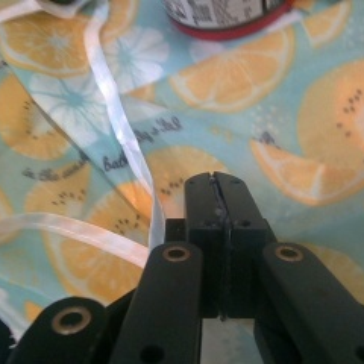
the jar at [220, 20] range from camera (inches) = 5.1
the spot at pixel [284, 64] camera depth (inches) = 4.7
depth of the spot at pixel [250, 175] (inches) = 4.3
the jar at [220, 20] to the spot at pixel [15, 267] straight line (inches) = 4.5
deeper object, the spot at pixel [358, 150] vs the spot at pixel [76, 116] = spot at pixel [76, 116]
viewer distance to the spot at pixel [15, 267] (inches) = 3.8
